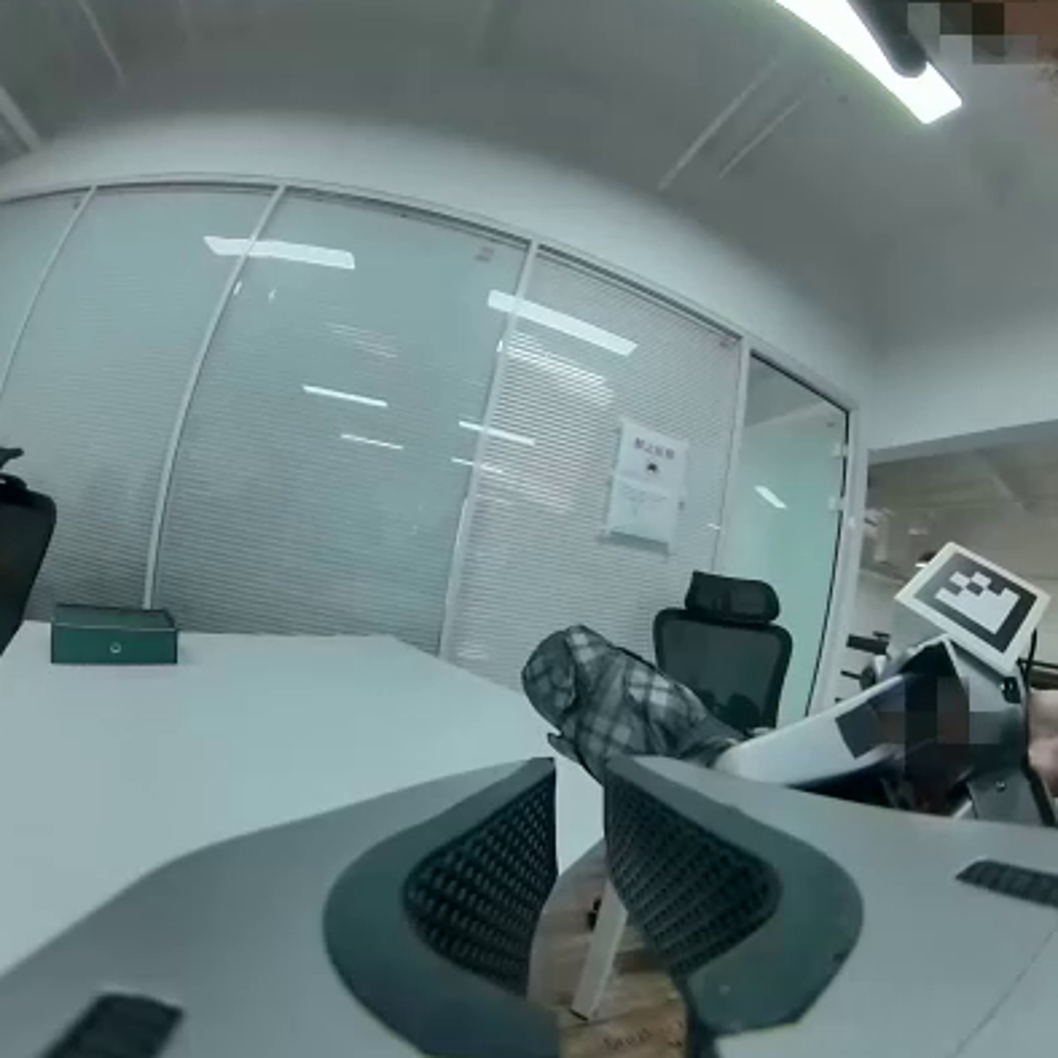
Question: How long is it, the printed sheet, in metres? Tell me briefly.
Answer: 0.46 m end to end.

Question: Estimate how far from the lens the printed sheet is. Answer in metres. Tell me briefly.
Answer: Depth: 1.58 m.

